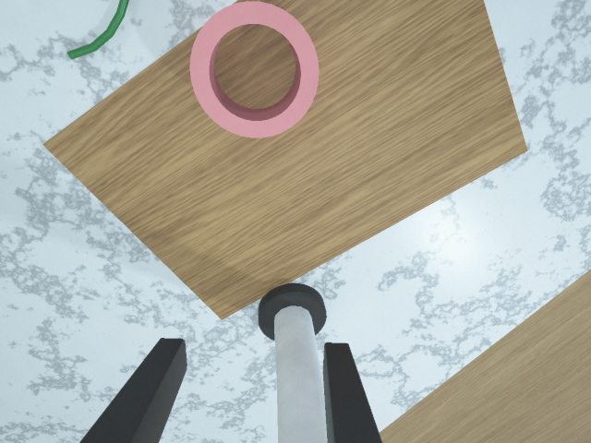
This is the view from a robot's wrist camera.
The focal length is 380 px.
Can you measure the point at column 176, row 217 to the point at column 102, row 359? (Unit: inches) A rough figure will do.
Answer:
They're about 10 inches apart.
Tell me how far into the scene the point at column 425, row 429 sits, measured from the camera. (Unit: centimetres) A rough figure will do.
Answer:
About 182 centimetres.
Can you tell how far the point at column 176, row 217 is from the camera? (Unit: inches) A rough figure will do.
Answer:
Somewhere near 17 inches.
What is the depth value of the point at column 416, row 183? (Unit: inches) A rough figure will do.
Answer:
Close to 17 inches.
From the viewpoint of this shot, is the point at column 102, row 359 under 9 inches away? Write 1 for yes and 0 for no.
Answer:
0
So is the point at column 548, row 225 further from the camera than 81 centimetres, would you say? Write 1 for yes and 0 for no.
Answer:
0
